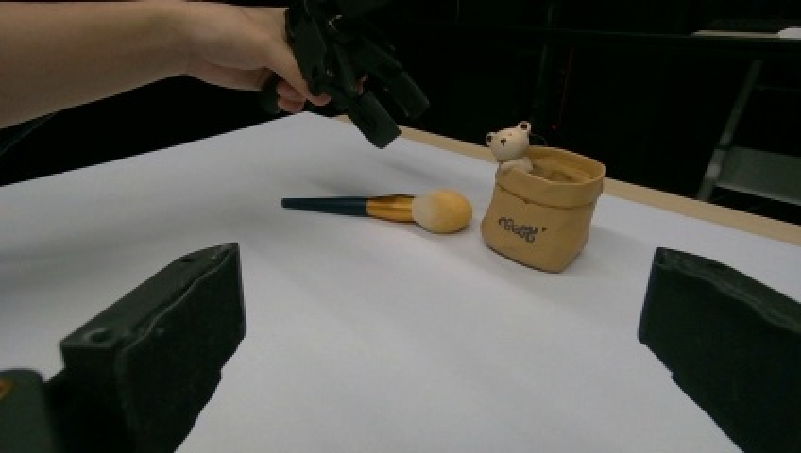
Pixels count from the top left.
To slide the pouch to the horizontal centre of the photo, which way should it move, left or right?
left
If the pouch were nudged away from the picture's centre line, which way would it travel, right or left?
right
